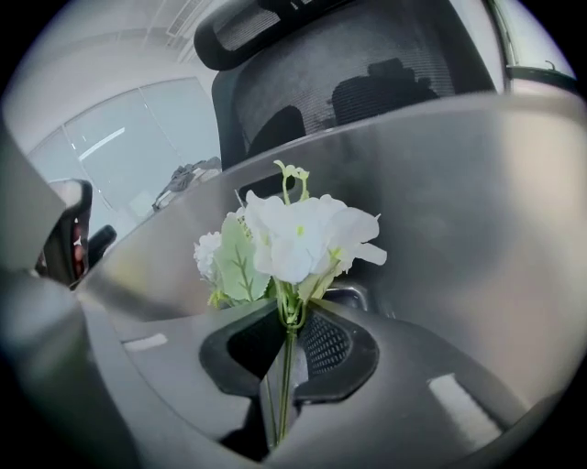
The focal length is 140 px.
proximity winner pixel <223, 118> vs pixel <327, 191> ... pixel <327, 191>
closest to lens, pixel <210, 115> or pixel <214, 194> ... pixel <214, 194>
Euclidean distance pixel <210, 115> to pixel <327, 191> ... 275.4 centimetres
